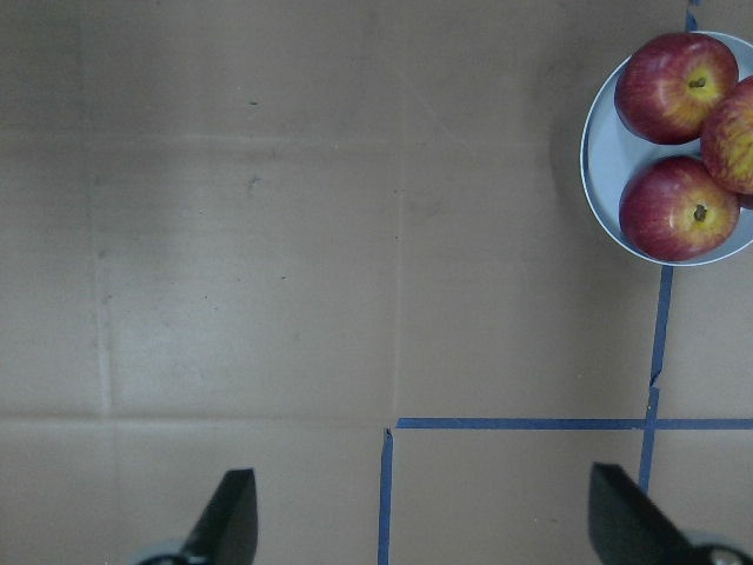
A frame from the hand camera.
> Need the left-right offset of the plate at [600, 178] wrt the fingertips. No need to be exact. Tell me briefly.
My estimate is 17 cm to the right.
> Would the gripper still be short of the plate at [600, 178] after advancing 40 cm in the direction it points? (Y/N)
N
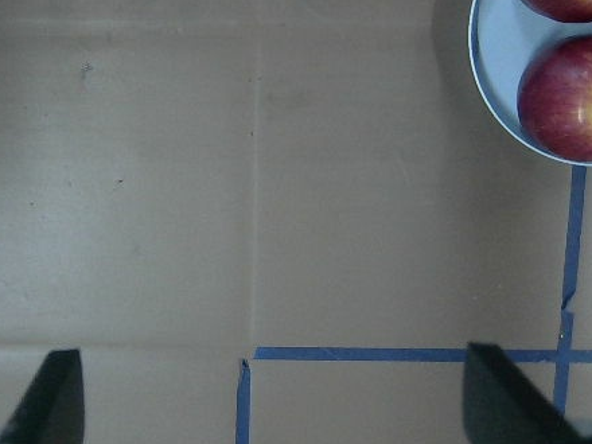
> Need the left-right offset of the plate at [490, 42] wrt the fingertips. No need to be exact. Tell me briefly.
My estimate is 17 cm to the right.
> Would the gripper still be short of the plate at [490, 42] after advancing 39 cm in the direction it points? (Y/N)
N
